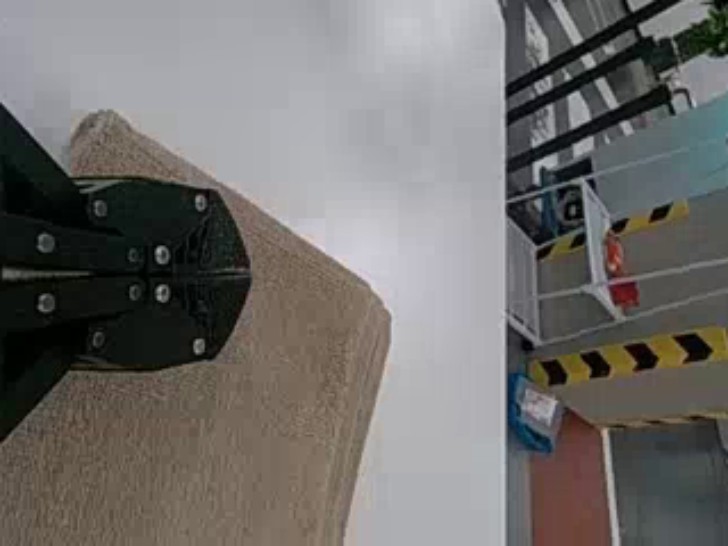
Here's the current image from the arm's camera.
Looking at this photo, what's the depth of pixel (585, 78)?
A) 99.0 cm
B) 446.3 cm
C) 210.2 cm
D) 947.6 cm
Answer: C
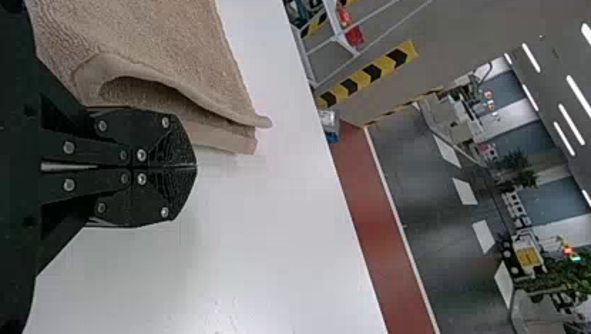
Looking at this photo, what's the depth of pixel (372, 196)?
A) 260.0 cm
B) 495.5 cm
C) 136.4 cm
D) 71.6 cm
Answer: A
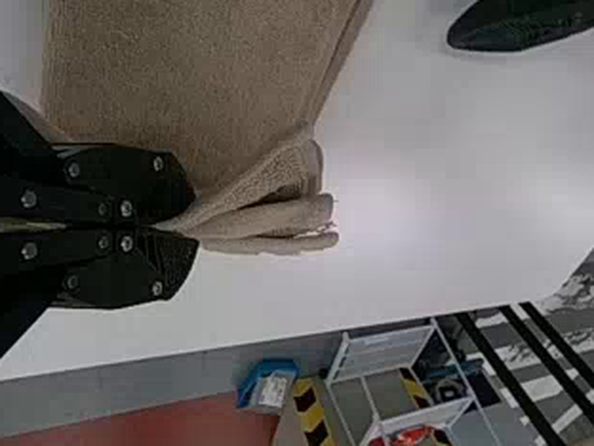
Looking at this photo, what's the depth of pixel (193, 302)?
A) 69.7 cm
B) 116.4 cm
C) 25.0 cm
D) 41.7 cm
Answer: D
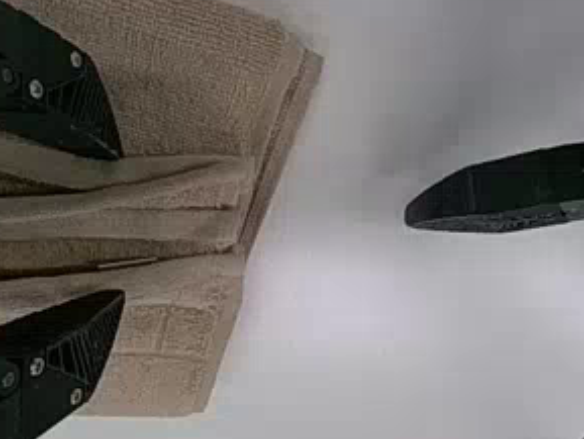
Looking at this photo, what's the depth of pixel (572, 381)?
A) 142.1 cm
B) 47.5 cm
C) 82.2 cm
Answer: B
